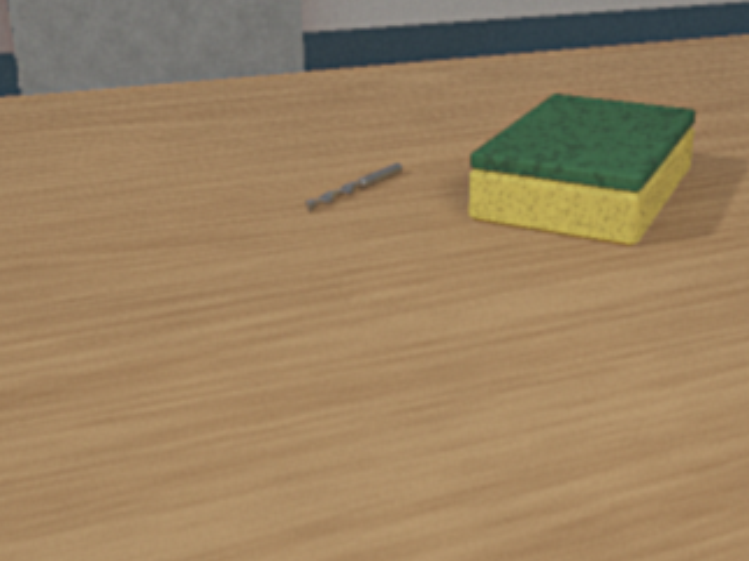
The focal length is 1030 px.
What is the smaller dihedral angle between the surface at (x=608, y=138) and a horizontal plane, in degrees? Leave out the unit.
0
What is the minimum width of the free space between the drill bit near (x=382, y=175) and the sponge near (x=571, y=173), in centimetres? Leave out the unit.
4.2
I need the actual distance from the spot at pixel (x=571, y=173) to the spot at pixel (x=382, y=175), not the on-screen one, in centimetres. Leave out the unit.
8.6
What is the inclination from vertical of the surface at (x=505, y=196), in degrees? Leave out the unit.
0
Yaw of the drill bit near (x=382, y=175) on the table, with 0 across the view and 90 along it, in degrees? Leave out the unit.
52
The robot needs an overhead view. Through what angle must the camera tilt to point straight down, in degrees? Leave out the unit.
65
